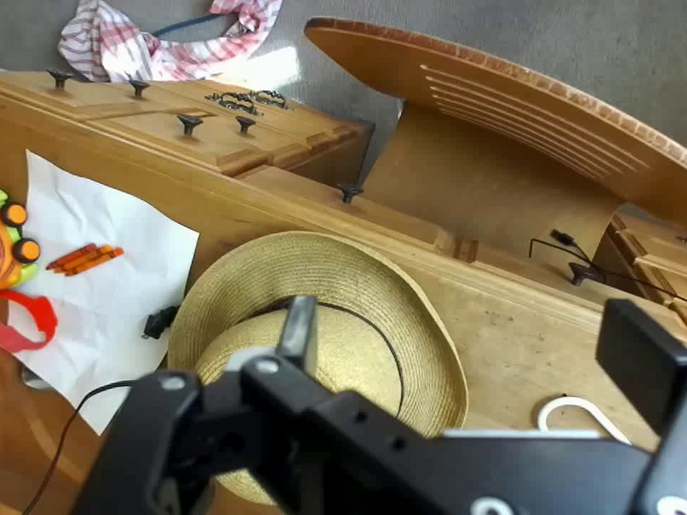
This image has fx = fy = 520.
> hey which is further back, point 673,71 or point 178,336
point 673,71
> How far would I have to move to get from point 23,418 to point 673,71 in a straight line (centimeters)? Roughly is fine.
129 centimeters
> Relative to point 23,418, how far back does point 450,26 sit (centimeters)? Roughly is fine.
35 centimeters
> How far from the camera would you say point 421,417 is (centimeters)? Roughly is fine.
52 centimeters
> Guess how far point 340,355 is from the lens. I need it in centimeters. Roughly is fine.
45 centimeters
